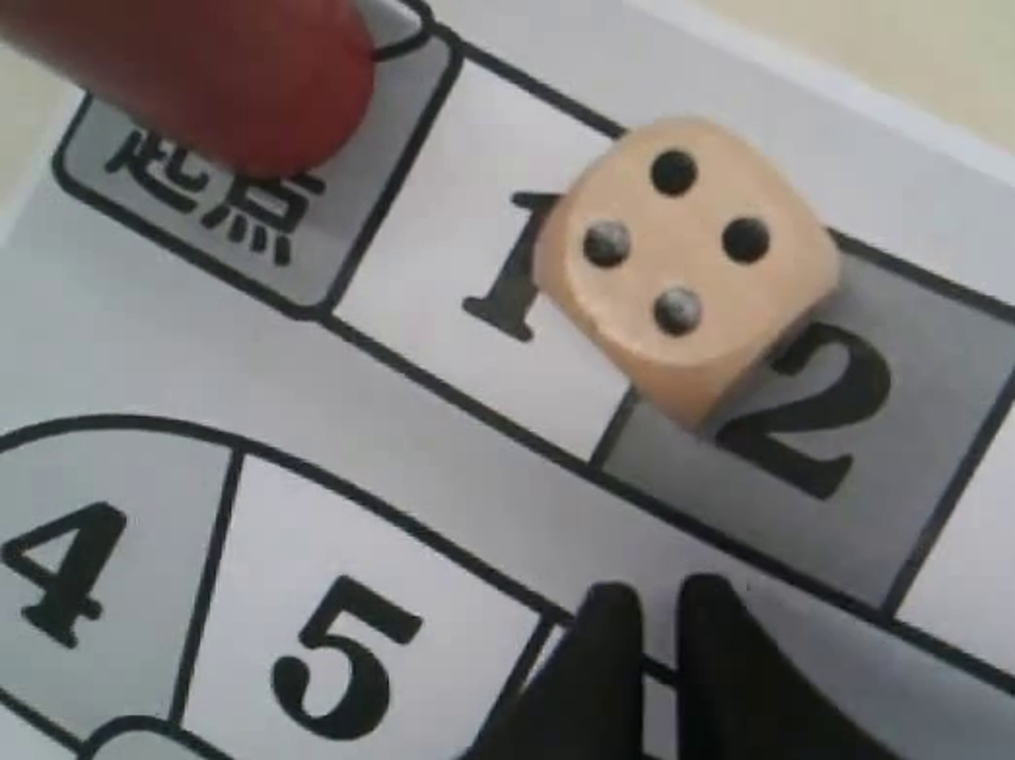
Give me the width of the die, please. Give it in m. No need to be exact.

0.03 meters.

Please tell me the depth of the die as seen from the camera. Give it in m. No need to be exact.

0.11 meters.

